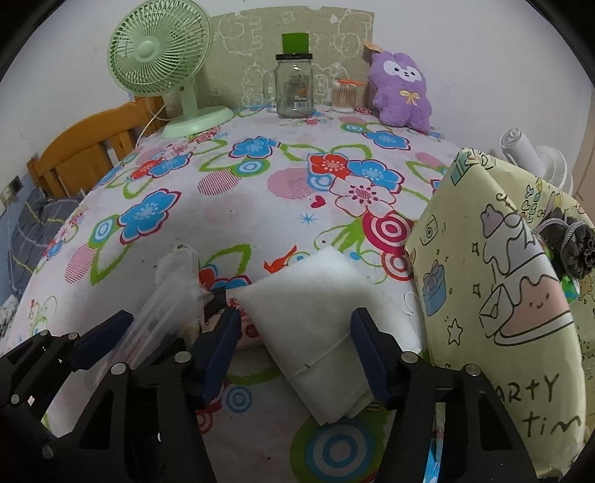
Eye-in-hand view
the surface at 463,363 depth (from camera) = 8 cm.
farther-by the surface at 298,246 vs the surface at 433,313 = 7 cm.
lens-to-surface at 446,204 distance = 10 cm.
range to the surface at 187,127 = 39 cm.
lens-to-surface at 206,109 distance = 45 cm.
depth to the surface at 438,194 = 11 cm.
